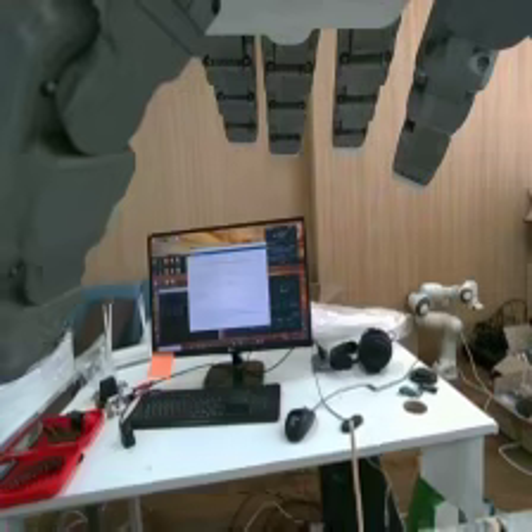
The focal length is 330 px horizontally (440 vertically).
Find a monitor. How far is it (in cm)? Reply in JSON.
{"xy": [233, 290], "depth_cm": 108.5}
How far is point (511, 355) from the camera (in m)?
2.229
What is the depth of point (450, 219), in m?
2.782
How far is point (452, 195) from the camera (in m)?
2.773
